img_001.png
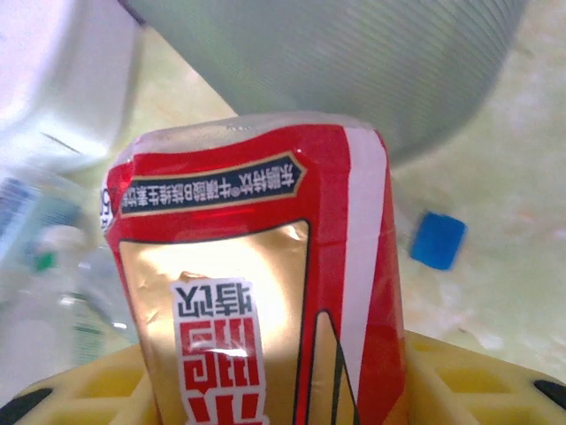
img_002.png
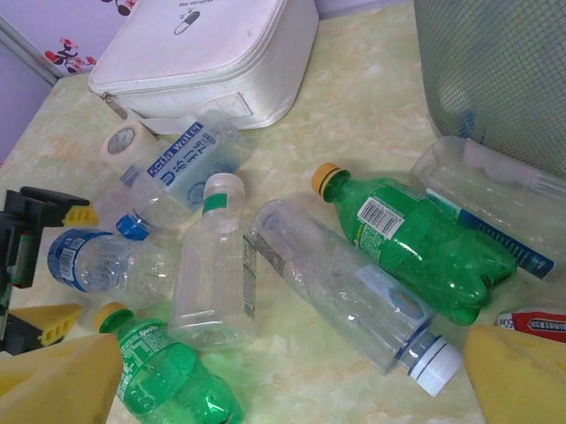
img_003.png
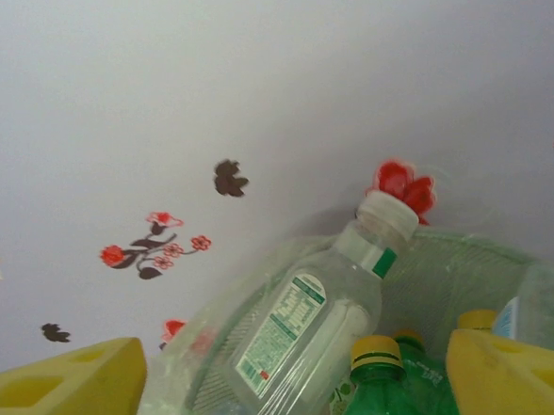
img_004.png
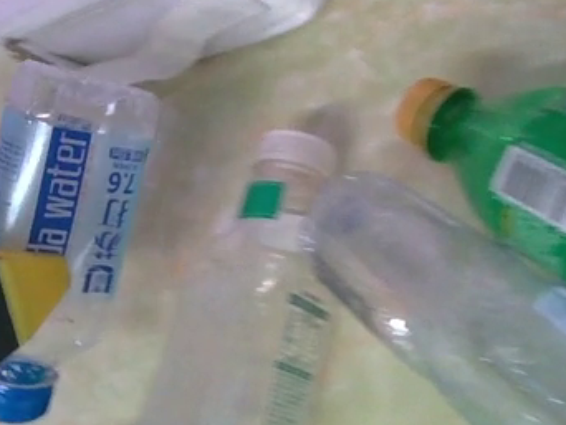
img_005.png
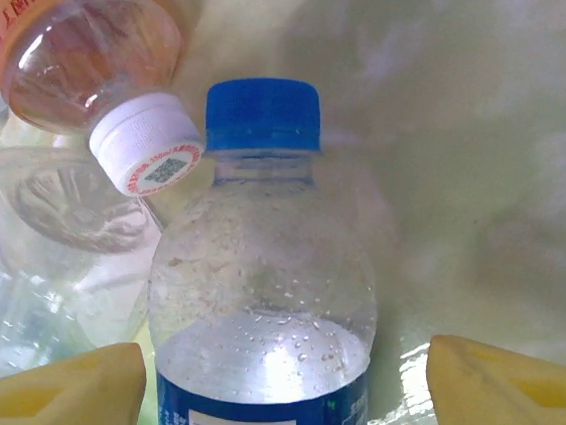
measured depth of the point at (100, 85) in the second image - 0.410 meters
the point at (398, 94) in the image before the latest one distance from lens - 0.320 meters
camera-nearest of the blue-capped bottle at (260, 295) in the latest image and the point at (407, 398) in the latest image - the blue-capped bottle at (260, 295) in the latest image
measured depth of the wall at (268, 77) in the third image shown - 0.294 meters
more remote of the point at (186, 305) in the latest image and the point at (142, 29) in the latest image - the point at (142, 29) in the latest image
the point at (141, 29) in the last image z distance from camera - 0.118 meters
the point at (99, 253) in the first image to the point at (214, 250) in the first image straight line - 0.244 meters
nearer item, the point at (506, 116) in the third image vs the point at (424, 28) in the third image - the point at (424, 28) in the third image
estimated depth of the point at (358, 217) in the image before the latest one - 0.252 meters
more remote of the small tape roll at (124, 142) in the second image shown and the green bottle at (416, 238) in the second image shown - the small tape roll
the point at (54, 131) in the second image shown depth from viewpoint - 0.595 meters
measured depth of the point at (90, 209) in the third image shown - 0.365 meters
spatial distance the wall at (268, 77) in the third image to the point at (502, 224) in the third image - 0.307 meters
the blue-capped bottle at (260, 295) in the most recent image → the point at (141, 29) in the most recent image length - 0.089 meters
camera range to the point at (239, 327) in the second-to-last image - 0.264 meters
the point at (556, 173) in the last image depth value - 0.098 meters
